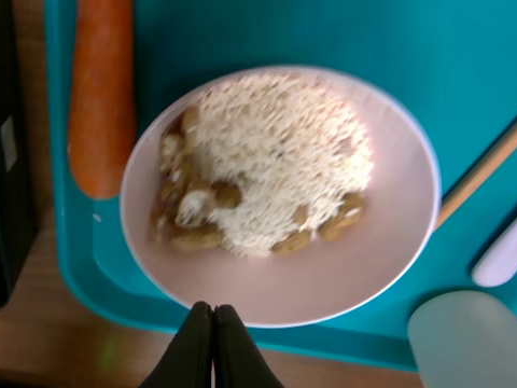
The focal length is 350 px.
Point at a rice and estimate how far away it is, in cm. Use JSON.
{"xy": [281, 130], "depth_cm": 14.3}
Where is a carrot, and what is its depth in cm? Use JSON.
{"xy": [101, 133], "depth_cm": 14.3}
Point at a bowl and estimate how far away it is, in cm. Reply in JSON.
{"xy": [295, 289], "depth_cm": 17.5}
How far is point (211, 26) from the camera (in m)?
0.142
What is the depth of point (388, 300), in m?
0.219
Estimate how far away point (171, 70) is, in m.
0.153
